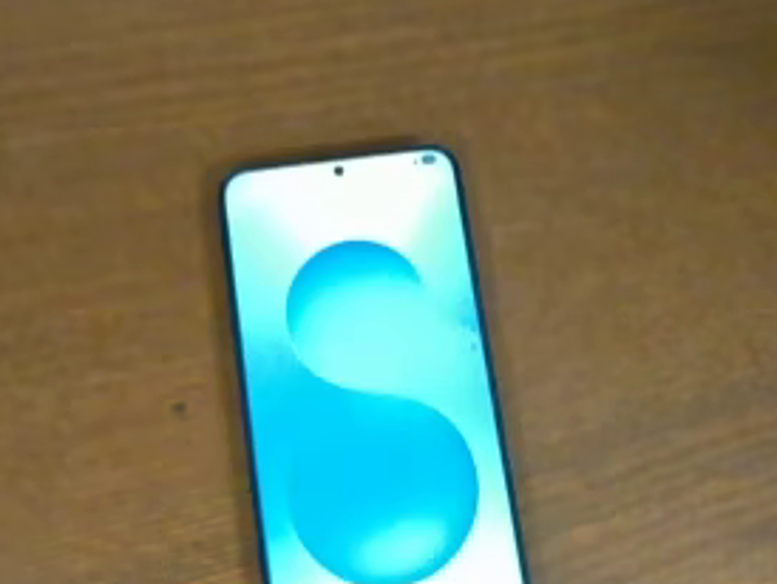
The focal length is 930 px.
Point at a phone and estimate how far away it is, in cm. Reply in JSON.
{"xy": [372, 420], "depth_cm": 27.3}
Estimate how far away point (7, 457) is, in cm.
26.9
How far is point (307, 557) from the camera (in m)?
0.26
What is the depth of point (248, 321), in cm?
27.6
